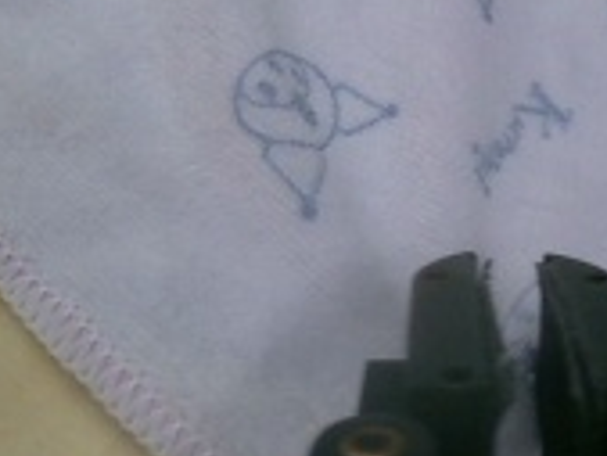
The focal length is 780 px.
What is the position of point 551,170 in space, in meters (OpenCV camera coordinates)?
(0.045, -0.011, 0.138)

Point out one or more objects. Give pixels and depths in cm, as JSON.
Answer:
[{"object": "stitched hem", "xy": [12, 274], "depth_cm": 11.3}]

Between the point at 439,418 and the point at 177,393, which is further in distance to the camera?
the point at 177,393

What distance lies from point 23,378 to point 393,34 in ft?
0.29

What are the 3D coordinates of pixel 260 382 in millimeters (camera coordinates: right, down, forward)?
(-5, 21, 106)

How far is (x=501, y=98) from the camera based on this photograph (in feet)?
0.47

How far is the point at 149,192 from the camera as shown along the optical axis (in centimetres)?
12.4

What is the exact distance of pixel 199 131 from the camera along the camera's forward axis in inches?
5.07

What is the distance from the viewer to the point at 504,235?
0.415 ft

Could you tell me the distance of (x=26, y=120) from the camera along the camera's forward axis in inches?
5.18

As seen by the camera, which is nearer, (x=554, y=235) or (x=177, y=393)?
(x=177, y=393)

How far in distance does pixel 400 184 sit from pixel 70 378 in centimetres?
5.7

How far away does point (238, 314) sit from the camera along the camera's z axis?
0.368 feet

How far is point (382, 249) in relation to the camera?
0.12 m

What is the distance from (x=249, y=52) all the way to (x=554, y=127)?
0.190 ft

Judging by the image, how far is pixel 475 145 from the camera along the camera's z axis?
0.441 ft

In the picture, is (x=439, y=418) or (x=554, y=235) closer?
(x=439, y=418)

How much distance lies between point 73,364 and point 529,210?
7.5 centimetres
